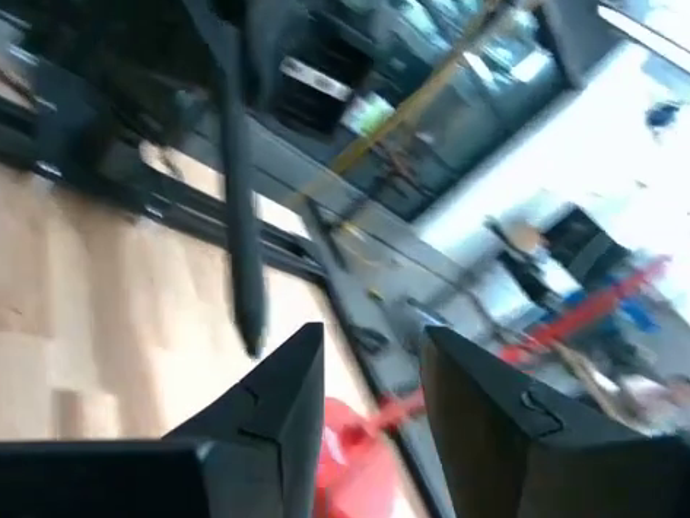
[request] Which is the closer of the two, the spot at pixel x=520, y=275 or the spot at pixel x=57, y=44?
[reply] The nearer one is the spot at pixel x=57, y=44.
[request] Which is the closer of the two, the spot at pixel x=359, y=288 or the spot at pixel x=521, y=127?
[reply] The nearer one is the spot at pixel x=359, y=288.
[request] Which is the closer of the two, the spot at pixel x=530, y=80 or the spot at pixel x=591, y=361?
[reply] The nearer one is the spot at pixel x=591, y=361.
[request] Guess how far the spot at pixel x=641, y=307 is from the lens. Answer in meters. A rough figure will do.
[reply] That's 3.7 metres.
[request] What is the true 3D distance from the spot at pixel x=591, y=361 to the spot at pixel x=521, y=127? Answer in meters. A rough figure will do.
[reply] ~2.5 metres
[request] Say how far the spot at pixel x=57, y=44 is from the spot at pixel x=641, y=307. Answer in meters. A rough figure will do.
[reply] approx 4.2 metres
